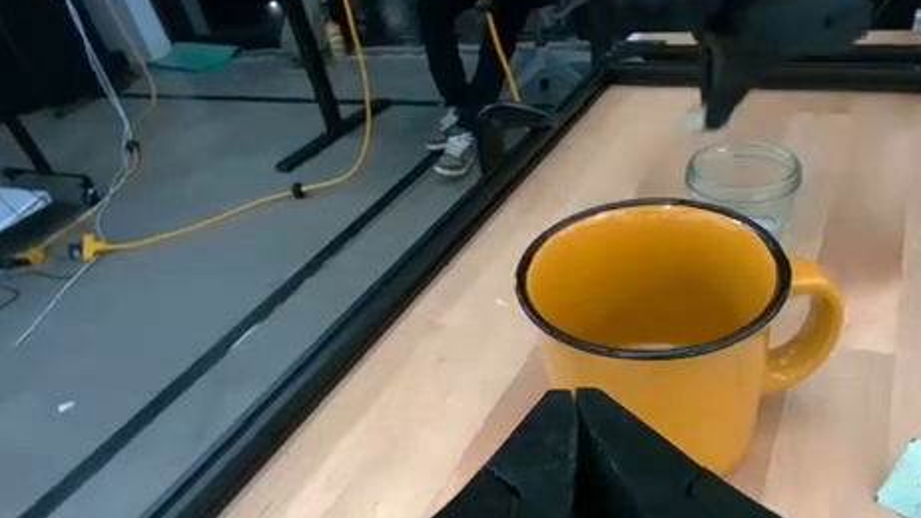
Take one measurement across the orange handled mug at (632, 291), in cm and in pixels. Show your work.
Real size ~ 14.3 cm
Edges: (536, 239), (797, 381)
Size in pixels = sqrt((797 - 536)**2 + (381 - 239)**2) = 297 px
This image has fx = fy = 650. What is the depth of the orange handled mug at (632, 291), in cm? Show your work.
Distance = focal length * real size / size in pixels = 650 * 14.3 / 297 = 31.3 cm
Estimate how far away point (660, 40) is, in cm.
75.8
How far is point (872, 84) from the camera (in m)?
0.603
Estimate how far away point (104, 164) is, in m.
3.378
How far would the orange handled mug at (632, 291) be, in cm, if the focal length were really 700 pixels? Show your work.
Distance = focal length * real size / size in pixels = 700 * 14.3 / 297 = 33.7 cm
